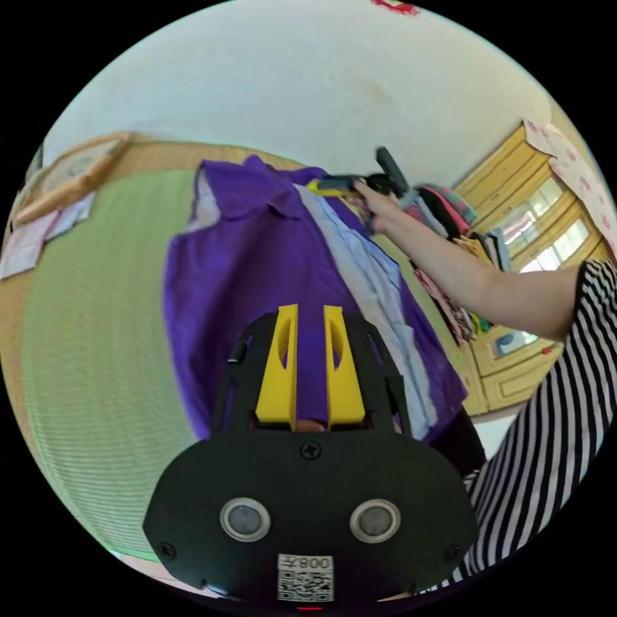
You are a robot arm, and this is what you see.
Is it the spot at pixel (317, 466) or the spot at pixel (374, 272) that's farther from the camera?
The spot at pixel (374, 272).
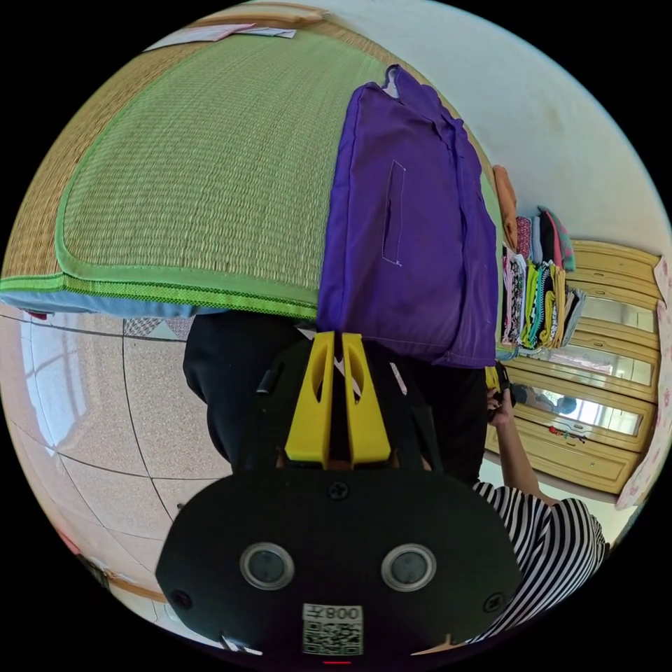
Is it the spot at pixel (398, 275) or the spot at pixel (489, 476) that's farther from the camera?
The spot at pixel (489, 476).
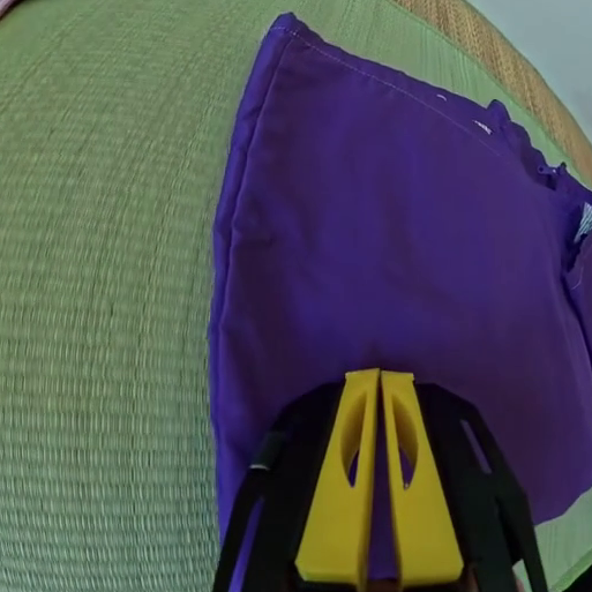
Is it the spot at pixel (279, 547) or the spot at pixel (180, 576) that's farther from the camera?
The spot at pixel (180, 576).
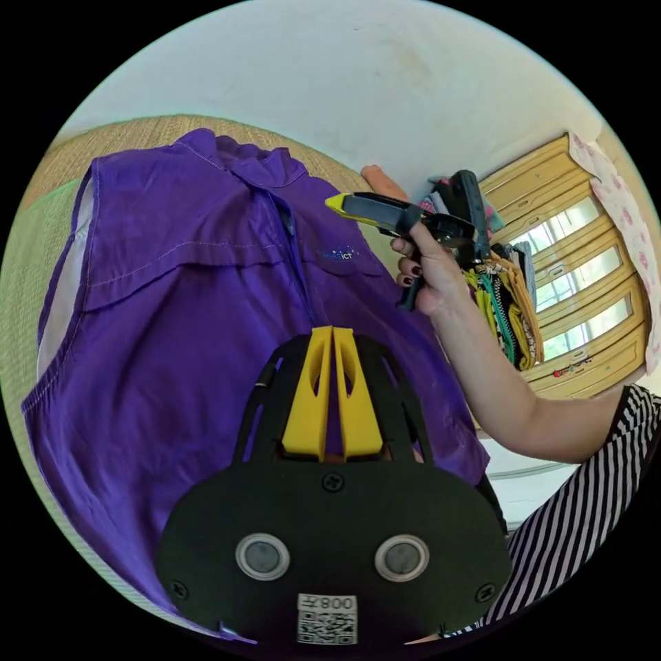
Is it the spot at pixel (296, 199) or the spot at pixel (350, 242) that's farther from the camera?
The spot at pixel (350, 242).
